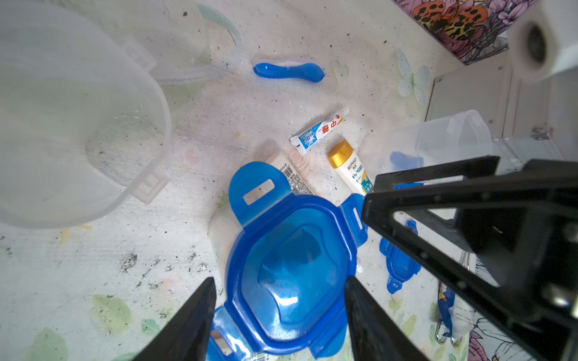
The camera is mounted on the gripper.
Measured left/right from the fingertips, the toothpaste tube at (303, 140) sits 3 cm right.
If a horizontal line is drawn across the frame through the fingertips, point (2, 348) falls below it.
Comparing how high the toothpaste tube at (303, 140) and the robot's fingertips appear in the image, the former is higher.
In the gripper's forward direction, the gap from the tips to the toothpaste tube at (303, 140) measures 20 cm.
